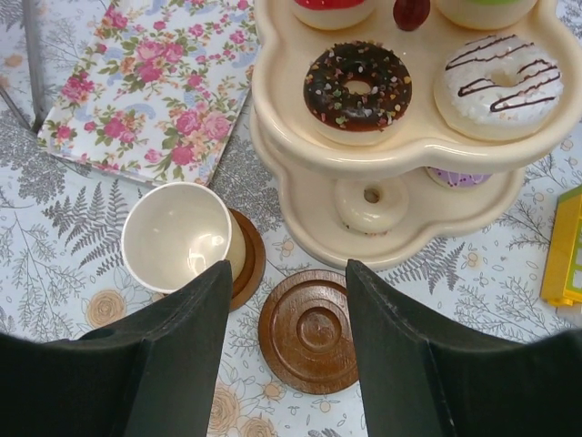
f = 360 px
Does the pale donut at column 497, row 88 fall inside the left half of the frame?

No.

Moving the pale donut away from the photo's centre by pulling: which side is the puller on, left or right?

Right.

